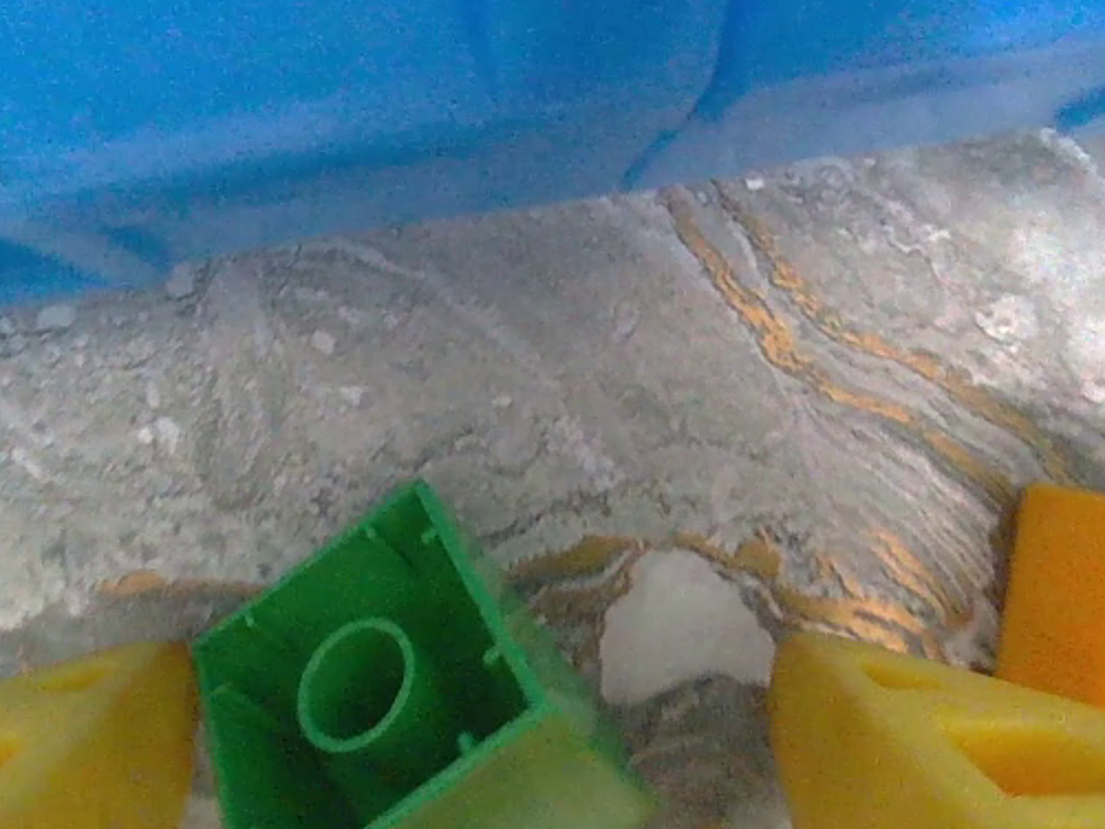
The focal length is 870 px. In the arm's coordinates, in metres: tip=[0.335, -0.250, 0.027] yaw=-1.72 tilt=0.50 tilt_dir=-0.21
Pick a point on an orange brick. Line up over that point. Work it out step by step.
Orange brick: pixel (1081, 629)
Spot straight below the gripper: (479, 686)
Offset right in the image ≈ 0.062 m
Offset up in the image ≈ 0.007 m
Image right, in the arm's axes = (cos(yaw), sin(yaw)) = (cos(-1.72), sin(-1.72)) = (-0.149, -0.989)
Image up, in the arm's axes = (-sin(yaw), cos(yaw)) = (0.989, -0.149)
Move = offset right · image right + offset up · image up = 0.062 · (-0.149, -0.989) + 0.007 · (0.989, -0.149) = (-0.002, -0.062) m
Target = tip + move = (0.335, -0.250) + (-0.002, -0.062) = (0.333, -0.312) m
Distance to move = √((-0.002)² + (-0.062)²) = 0.062 m
Already lined up (within 0.02 m)? 0.062 ≥ 0.02, so no
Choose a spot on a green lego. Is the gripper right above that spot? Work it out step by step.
Green lego: pixel (404, 733)
Spot straight below the gripper: (479, 686)
Offset right in the image ≈ -0.007 m
Offset up in the image ≈ 0.001 m
Image right, in the arm's axes = (cos(yaw), sin(yaw)) = (cos(-1.72), sin(-1.72)) = (-0.149, -0.989)
Image up, in the arm's axes = (-sin(yaw), cos(yaw)) = (0.989, -0.149)
Move = offset right · image right + offset up · image up = -0.007 · (-0.149, -0.989) + 0.001 · (0.989, -0.149) = (0.002, 0.007) m
Target = tip + move = (0.335, -0.250) + (0.002, 0.007) = (0.337, -0.243) m
Distance to move = √(0.002² + 0.007²) = 0.007 m
Lined up (within 0.02 m)? 0.007 < 0.02, so yes
